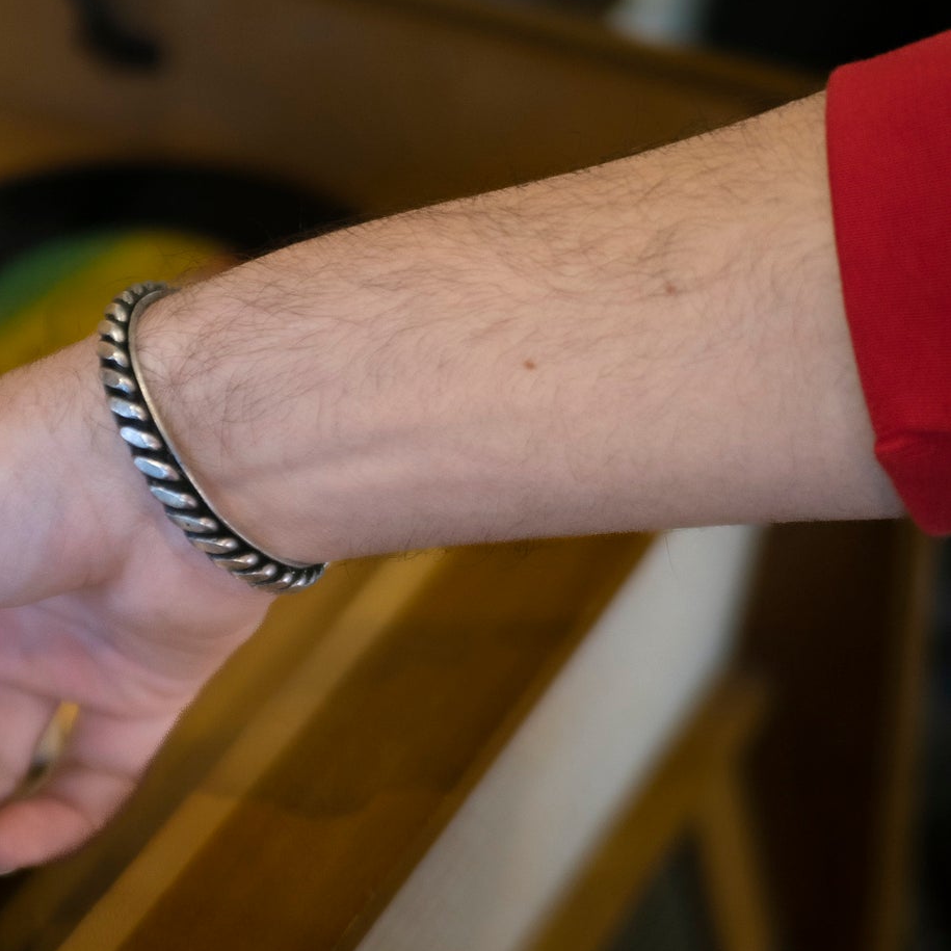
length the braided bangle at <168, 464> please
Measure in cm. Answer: around 7.1 centimeters
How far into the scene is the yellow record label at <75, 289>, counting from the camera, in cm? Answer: around 77.5 centimeters
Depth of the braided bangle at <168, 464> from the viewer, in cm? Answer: around 59.3 centimeters
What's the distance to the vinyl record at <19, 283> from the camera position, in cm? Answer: around 77.6 centimeters
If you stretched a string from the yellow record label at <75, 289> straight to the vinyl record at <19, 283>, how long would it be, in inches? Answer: around 0.7 inches
